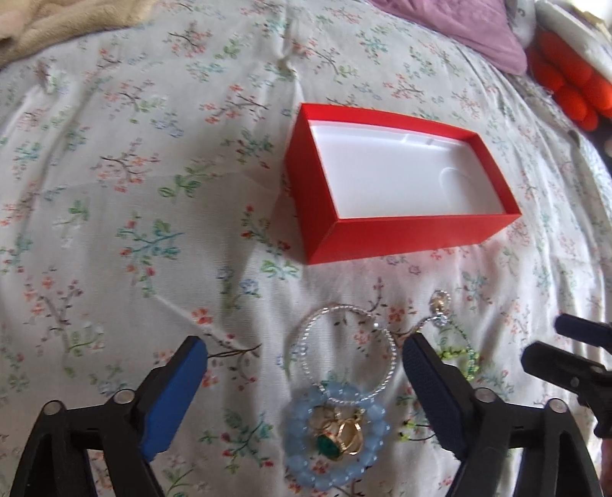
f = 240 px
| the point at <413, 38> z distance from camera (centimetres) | 30.1 |
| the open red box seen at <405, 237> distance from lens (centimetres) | 17.3 |
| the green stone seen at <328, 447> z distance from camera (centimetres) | 14.1 |
